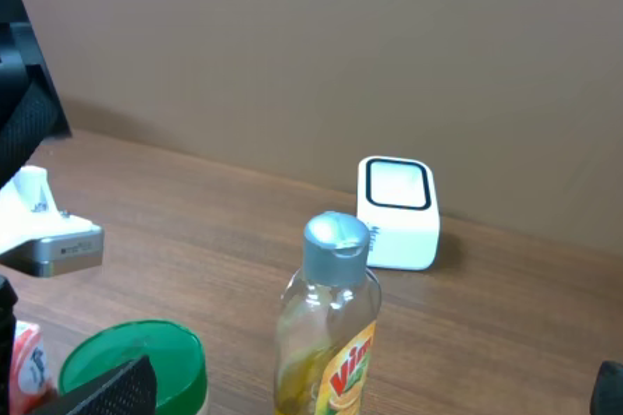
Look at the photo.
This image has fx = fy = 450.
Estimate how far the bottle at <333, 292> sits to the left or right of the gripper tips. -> From here, 0.020 m left.
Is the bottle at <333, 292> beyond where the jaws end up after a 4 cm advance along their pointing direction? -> yes
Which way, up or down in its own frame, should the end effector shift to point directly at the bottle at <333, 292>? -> It's down in the gripper's frame.
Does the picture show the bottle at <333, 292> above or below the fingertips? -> In the picture, the bottle at <333, 292> is above the fingertips.
